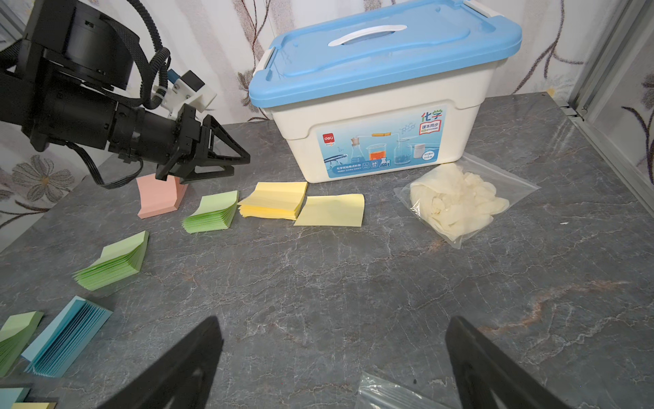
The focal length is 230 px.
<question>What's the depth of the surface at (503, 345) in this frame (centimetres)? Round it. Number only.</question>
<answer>23</answer>
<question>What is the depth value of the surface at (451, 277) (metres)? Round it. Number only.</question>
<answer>0.28</answer>
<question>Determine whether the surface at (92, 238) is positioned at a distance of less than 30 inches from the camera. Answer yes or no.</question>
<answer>yes</answer>
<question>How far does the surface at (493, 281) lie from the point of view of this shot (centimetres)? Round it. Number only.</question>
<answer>26</answer>
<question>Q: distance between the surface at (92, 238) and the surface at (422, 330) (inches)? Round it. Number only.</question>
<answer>25</answer>
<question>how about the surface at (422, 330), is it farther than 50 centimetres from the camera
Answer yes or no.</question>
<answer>no</answer>
